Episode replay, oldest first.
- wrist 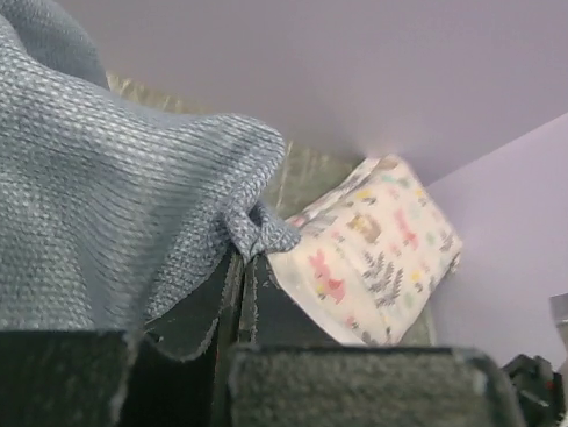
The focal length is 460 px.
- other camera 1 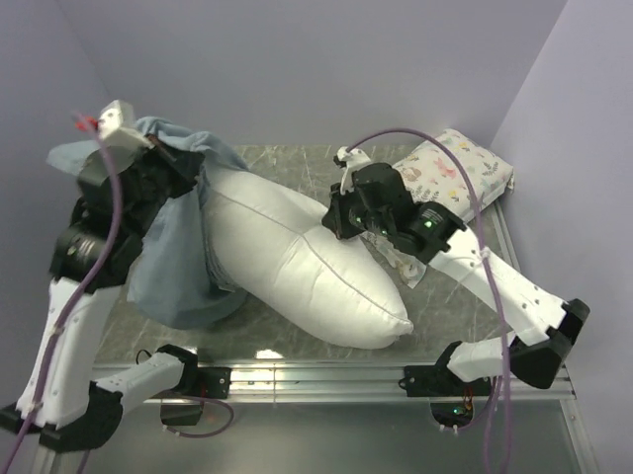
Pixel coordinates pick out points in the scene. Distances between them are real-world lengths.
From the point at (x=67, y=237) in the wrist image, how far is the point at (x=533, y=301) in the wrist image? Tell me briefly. Best guess: 35.2 in.
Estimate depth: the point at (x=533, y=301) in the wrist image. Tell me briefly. 33.4 in, roughly.
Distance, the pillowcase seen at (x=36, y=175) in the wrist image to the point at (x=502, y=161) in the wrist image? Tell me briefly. Roughly 38.7 in.
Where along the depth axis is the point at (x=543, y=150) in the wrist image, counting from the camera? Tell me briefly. 35.3 in from the camera.
